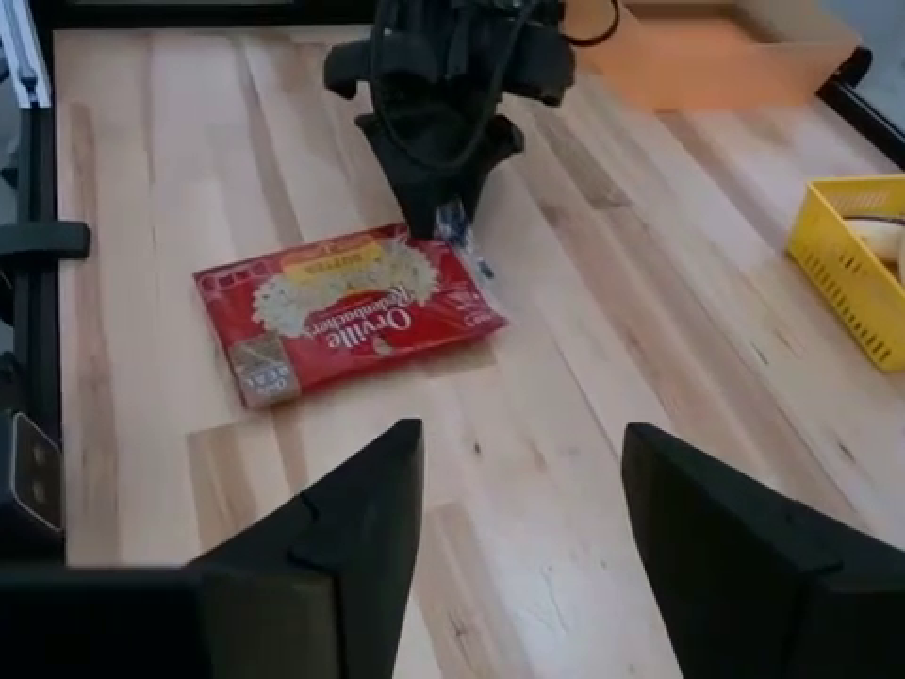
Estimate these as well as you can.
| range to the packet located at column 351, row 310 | 36.1 cm. |
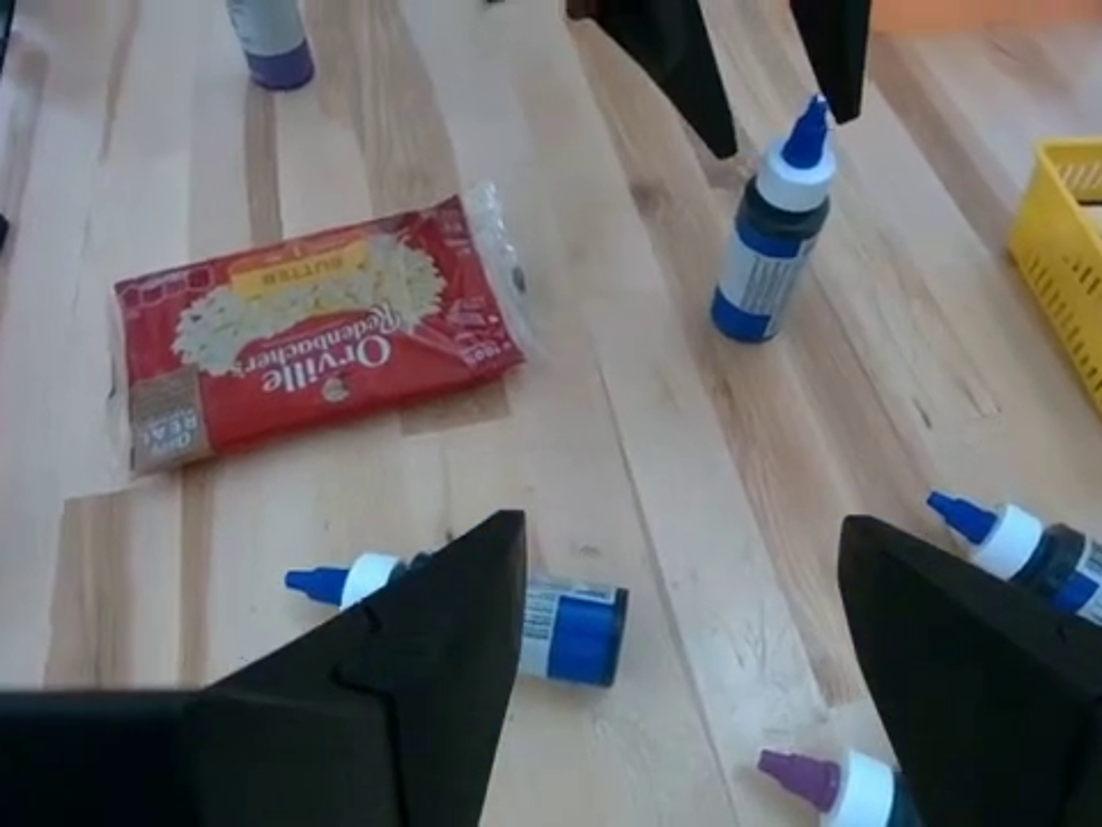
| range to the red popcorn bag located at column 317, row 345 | 31.9 cm. |
